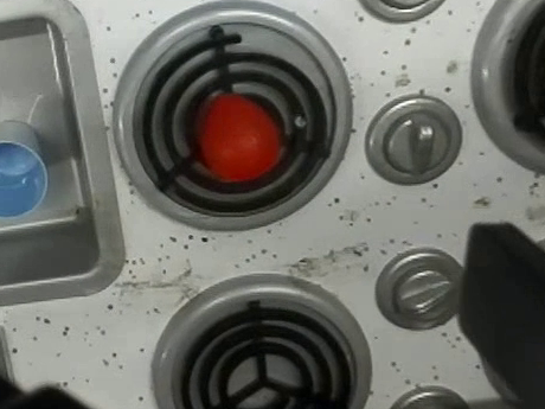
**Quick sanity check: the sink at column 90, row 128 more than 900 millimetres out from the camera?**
No

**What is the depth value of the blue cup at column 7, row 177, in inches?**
18.8

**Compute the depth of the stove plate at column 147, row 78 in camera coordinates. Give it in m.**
0.468

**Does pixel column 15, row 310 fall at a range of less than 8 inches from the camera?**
No

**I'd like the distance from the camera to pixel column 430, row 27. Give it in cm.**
49.5

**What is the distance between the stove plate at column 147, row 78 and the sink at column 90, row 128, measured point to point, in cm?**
4.5

